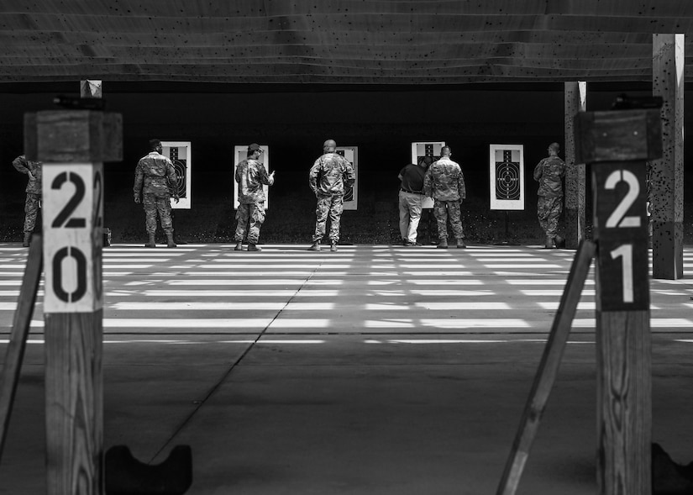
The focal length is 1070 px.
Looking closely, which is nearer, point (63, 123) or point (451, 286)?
point (63, 123)

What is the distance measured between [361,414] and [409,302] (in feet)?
19.3

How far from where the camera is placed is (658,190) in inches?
553

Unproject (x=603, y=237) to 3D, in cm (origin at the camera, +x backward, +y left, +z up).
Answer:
(-336, -81, 3)

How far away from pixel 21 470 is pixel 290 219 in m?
20.0

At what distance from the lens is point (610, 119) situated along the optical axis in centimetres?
344

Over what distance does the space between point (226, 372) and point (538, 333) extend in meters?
3.04

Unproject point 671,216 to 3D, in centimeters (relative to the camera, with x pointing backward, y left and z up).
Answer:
(-1412, -429, 41)

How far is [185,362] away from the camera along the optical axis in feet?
23.7

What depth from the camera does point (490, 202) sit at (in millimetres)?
23906

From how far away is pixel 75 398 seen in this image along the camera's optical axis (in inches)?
131

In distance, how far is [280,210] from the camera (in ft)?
79.7

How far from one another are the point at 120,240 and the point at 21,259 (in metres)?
5.74

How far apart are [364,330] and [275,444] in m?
4.18

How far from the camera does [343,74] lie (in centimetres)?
1238

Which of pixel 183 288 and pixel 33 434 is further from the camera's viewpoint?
pixel 183 288

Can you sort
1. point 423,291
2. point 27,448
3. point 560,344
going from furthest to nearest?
point 423,291, point 27,448, point 560,344

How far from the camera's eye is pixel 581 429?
5117mm

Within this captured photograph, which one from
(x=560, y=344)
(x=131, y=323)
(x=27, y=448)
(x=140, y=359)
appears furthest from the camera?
(x=131, y=323)

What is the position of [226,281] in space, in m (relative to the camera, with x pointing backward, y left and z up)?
(-14.02, 1.58, -0.45)

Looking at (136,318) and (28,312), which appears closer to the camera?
(28,312)

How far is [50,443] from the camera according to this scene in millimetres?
3322

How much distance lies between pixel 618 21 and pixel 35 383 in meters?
5.36
